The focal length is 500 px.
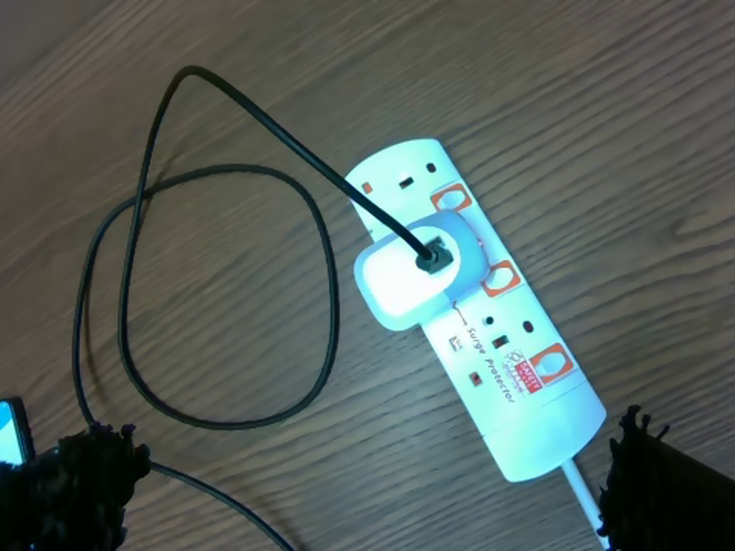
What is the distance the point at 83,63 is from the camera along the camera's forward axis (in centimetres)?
41.8

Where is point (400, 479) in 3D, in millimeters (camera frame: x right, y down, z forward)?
(21, 127, 308)

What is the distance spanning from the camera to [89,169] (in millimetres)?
403

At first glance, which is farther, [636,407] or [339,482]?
[339,482]

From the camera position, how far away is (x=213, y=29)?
0.385 metres

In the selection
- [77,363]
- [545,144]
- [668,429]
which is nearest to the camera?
[668,429]

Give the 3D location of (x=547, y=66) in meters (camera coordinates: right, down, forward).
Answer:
(0.114, -0.132, 0.310)

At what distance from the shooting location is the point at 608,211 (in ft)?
0.956

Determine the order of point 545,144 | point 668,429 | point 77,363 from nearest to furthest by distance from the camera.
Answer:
point 668,429
point 545,144
point 77,363

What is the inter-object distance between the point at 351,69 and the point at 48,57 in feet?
0.921

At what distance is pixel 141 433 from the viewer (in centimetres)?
36.2

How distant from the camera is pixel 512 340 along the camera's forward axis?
0.898ft

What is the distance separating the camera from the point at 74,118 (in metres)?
0.414

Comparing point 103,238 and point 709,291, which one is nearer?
point 709,291

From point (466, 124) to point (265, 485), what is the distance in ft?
0.893

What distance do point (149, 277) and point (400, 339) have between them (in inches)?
7.78

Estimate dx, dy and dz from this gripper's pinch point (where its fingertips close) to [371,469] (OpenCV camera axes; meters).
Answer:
(0.001, 0.088, 0.219)

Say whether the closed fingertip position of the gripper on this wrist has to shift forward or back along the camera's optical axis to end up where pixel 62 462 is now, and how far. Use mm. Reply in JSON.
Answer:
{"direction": "back", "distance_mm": 20}

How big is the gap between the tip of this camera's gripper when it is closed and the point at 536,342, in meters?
0.198

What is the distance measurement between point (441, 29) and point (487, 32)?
3.1 cm

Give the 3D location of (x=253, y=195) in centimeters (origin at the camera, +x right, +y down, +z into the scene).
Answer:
(-8.2, -5.8, 35.8)

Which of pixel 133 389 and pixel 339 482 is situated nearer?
pixel 339 482

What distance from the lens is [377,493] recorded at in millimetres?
311

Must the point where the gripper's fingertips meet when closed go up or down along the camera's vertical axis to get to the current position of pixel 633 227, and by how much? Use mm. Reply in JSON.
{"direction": "up", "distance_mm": 63}

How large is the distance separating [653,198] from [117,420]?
1.288 feet

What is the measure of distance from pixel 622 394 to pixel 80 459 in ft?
0.915

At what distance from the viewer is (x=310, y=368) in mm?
332
